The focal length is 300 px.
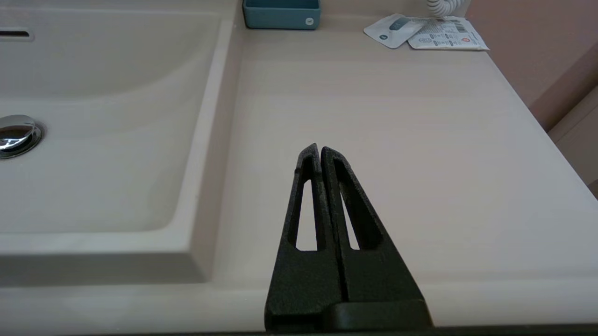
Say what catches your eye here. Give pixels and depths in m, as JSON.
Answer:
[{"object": "basin", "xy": [93, 84], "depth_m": 0.428}, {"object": "counter", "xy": [397, 117], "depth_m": 0.360}]

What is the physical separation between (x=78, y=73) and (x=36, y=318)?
0.341 meters

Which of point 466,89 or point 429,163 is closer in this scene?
point 429,163

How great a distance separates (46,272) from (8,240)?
34 millimetres

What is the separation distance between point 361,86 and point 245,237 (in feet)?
0.821

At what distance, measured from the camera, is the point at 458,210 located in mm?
285

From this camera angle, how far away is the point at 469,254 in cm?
25.9

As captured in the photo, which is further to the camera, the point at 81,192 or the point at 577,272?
the point at 81,192

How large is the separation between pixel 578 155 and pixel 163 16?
881 mm

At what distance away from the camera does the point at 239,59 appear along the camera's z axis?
0.404 m

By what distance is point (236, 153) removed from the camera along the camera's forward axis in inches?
12.63

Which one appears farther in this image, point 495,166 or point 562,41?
point 562,41

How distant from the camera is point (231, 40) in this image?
1.208ft

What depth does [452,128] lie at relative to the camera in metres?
0.352

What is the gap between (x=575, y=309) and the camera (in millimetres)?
235

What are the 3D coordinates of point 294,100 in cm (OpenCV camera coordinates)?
(-0.9, -8.8, 37.2)

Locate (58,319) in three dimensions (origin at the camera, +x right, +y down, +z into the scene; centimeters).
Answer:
(-18.3, 11.2, 22.1)

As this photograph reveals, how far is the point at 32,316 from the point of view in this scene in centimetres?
22.2
